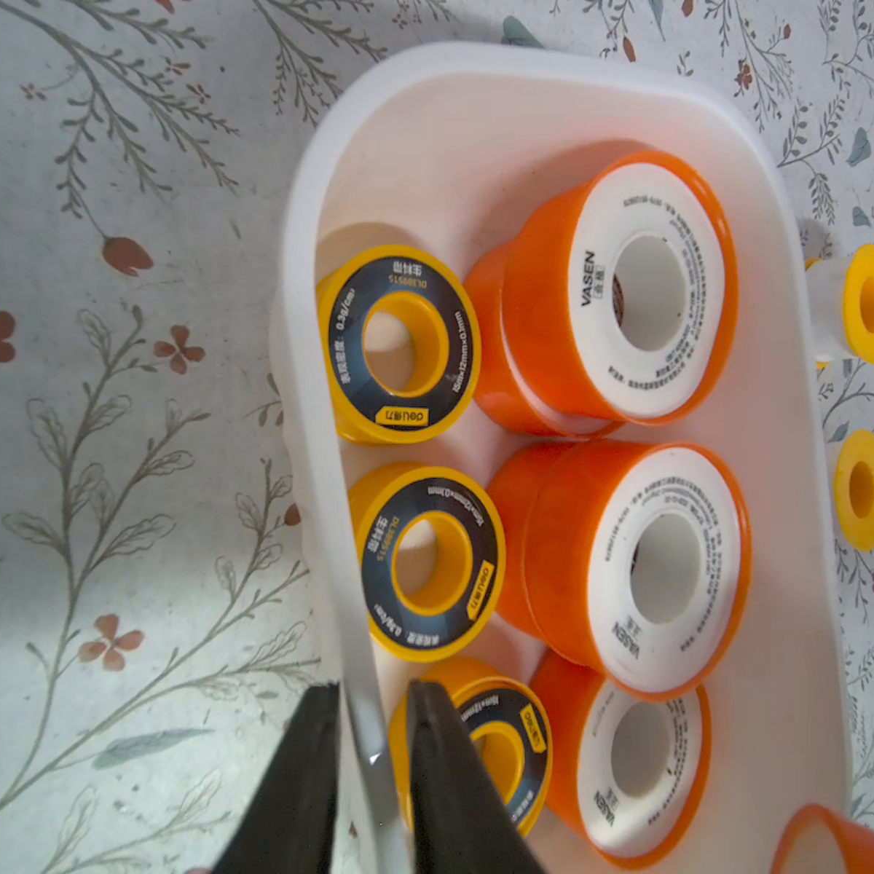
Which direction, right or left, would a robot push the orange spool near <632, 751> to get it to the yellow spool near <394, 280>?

left

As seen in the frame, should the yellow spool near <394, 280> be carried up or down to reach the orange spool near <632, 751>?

down

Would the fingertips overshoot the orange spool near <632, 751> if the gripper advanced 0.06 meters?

yes

